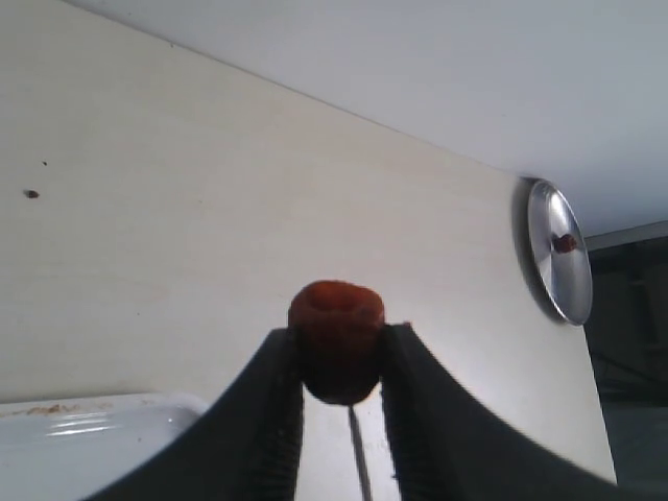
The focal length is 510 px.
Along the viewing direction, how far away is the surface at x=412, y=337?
4.2 in
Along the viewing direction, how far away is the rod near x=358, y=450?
14.4 in
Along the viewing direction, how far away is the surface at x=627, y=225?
48.9 in
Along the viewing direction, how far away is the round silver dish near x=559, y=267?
29.7 in
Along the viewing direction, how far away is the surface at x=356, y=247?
16.6 in
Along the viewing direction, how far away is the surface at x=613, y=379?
85.7 in
